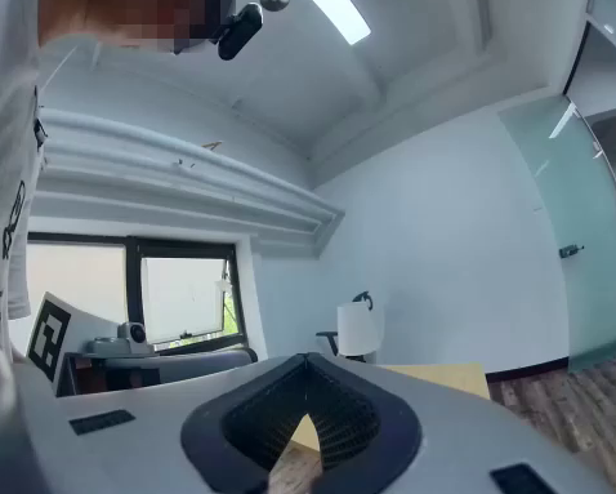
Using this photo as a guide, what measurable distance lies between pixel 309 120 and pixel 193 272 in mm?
2364

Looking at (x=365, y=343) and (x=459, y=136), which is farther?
(x=459, y=136)

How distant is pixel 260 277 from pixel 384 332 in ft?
4.449

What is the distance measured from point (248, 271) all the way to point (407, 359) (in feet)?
5.789

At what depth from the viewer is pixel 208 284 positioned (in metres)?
1.733

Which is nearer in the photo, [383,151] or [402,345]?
[402,345]

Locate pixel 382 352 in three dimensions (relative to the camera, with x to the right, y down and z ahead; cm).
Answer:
(78.3, 109.9, 181.0)

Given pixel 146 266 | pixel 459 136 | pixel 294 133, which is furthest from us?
pixel 294 133

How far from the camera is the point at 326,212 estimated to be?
2.202m

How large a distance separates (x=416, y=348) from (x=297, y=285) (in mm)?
1380

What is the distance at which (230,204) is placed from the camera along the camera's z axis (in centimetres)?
162.2

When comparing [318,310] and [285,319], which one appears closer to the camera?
[285,319]

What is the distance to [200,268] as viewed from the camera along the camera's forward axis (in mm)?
1696

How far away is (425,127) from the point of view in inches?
69.01

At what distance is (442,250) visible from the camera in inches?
61.68

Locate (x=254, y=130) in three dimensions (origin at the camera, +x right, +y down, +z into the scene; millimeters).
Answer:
(-646, -1427, 2174)

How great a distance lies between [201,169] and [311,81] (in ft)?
5.548

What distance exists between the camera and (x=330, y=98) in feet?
7.029

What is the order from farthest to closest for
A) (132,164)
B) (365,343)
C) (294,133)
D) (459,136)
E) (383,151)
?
(294,133)
(383,151)
(459,136)
(132,164)
(365,343)

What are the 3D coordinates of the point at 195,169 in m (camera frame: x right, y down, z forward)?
(-0.761, -0.535, 1.180)

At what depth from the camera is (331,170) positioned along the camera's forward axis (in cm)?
251.1

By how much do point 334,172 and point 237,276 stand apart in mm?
1762

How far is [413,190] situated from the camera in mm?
1788
